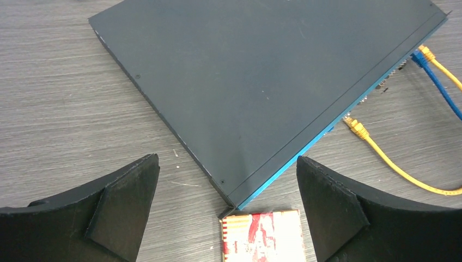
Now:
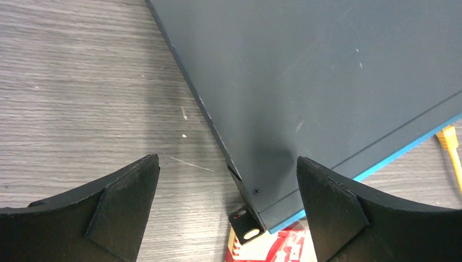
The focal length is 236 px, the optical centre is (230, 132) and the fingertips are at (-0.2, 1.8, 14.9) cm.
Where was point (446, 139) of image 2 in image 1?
[359, 132]
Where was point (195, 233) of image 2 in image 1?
[196, 233]
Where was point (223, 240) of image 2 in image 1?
[218, 236]
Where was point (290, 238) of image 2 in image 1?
[262, 218]
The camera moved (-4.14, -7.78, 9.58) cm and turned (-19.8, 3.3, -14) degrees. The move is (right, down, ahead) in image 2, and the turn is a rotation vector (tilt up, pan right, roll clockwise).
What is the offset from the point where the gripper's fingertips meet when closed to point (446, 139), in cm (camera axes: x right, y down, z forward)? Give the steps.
Match in image 1: (359, 132)
Lens distortion: small
Without the rotation = (359, 132) rotated by (19.8, -3.3, 14) degrees = (353, 80)
Shift in x = 353 - 446 = -93 px
Pixels from centre = 353 - 230 = 123 px
Depth = (focal length × move right - pixels from centre × move ahead) / shift = (236 × (-4.14) - 123 × 9.58) / (-93) = (-977.04 - 1178.34) / (-93) = -2155.38 / (-93) = 23.2 cm
Right of the camera ≈ 21.5 cm
Down from the camera ≈ 0.7 cm
Offset = (right, down, depth) - fingertips = (21.5, 0.7, 23.2) - (-0.2, 1.8, 14.9) = (21.7, -1.1, 8.3) cm
Between the fingers? no
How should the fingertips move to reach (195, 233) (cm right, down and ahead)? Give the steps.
Match in image 1: (196, 233)
Lens distortion: small
Without the rotation = (196, 233) rotated by (19.8, -3.3, 14) degrees = (173, 135)
Shift in y = 135 - 233 = -98 px
Pixels from centre = 135 - 132 = 3 px
Depth = (focal length × move down - pixels from centre × move ahead) / shift = (236 × (-7.78) - 3 × 9.58) / (-98) = (-1836.08 - 28.74) / (-98) = -1864.82 / (-98) = 19.0 cm
Right of the camera = (x - centre x) × depth / focal length = (195 - 230) × 19.0 / 236 = -2.8 cm
Down from the camera = (y - centre y) × depth / focal length = (233 - 132) × 19.0 / 236 = 8.1 cm
Offset = (right, down, depth) - fingertips = (-2.8, 8.1, 19.0) - (-0.2, 1.8, 14.9) = (-2.6, 6.3, 4.1) cm
Between the fingers? no
